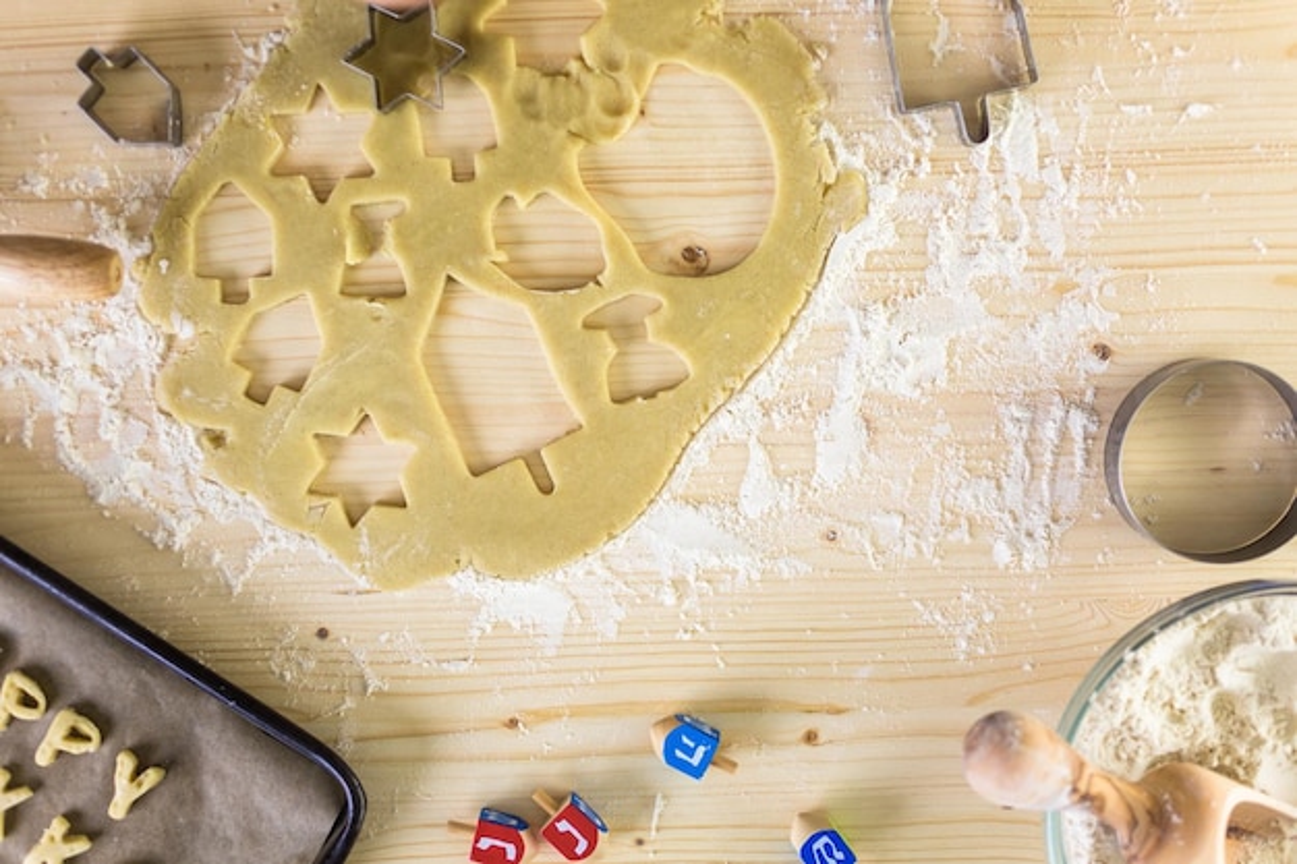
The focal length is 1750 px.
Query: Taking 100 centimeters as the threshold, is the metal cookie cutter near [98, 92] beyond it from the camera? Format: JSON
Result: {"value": false}
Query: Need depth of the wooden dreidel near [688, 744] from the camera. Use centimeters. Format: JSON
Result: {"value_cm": 73.5}
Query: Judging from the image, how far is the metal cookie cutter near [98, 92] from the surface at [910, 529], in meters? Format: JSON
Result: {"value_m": 0.396}
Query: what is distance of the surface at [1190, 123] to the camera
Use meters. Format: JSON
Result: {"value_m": 0.758}
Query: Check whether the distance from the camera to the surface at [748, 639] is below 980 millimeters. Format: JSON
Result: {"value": true}
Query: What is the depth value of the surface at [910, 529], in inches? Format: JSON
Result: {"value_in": 29.9}
